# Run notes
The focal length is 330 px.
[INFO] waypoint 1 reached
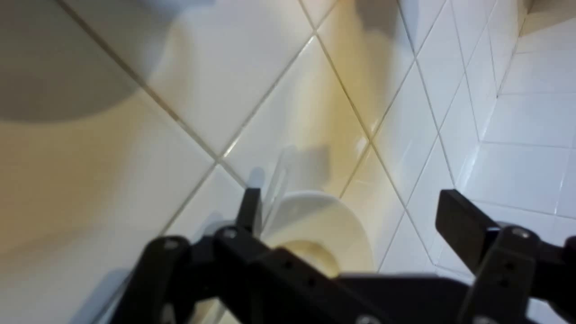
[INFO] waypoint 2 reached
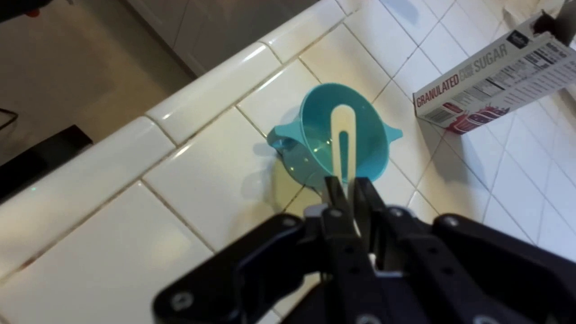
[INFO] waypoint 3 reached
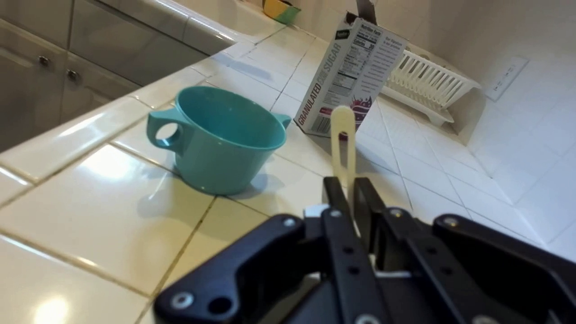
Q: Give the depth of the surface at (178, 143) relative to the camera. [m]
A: 0.254 m
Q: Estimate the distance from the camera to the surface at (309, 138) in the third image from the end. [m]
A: 0.235 m
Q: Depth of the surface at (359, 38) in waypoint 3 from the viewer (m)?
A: 0.417 m
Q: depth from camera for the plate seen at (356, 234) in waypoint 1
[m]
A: 0.260 m
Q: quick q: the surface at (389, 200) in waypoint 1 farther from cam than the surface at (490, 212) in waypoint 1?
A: nope
